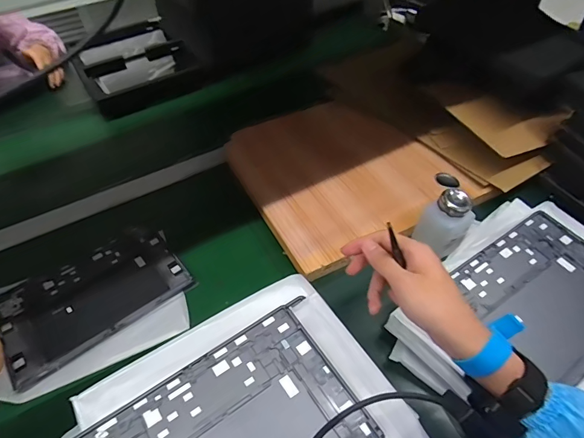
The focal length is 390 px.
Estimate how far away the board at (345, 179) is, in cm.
70.5
